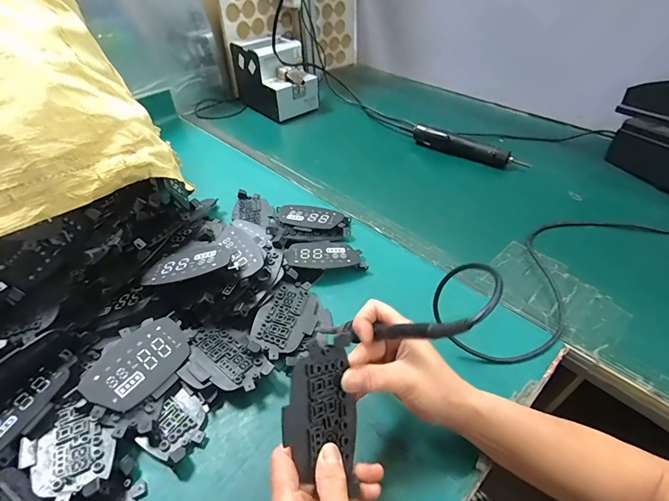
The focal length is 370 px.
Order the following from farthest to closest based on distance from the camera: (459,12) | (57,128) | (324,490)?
(459,12), (57,128), (324,490)

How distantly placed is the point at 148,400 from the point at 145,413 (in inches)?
0.48

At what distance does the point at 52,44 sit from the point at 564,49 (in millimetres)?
1314

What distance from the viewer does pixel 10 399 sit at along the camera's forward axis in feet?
1.167

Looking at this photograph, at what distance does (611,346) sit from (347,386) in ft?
1.094

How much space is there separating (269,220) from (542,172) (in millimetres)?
508

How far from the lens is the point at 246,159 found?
2.510ft

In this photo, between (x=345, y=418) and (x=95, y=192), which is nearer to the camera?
(x=345, y=418)

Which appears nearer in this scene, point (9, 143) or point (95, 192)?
point (9, 143)

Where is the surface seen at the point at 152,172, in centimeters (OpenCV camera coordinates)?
(-23.1, -9.8, 46.6)

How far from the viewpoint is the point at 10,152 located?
14.08 inches

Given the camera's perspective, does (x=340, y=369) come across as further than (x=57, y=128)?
No

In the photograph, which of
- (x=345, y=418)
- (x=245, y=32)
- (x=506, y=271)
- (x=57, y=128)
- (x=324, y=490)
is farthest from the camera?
(x=245, y=32)

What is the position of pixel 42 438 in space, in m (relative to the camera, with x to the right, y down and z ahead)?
(-0.260, 0.167, 0.328)

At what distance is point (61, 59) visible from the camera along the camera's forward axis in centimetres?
41.4

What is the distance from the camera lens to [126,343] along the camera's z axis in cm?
38.5

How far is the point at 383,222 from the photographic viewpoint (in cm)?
59.6

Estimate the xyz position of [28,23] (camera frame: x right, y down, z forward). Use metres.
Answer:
(-0.332, -0.246, 0.398)

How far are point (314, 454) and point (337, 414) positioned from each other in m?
0.034

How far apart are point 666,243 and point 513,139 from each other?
1.161ft

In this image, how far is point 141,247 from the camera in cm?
45.8

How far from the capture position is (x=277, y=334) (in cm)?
42.5

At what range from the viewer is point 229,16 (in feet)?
2.901
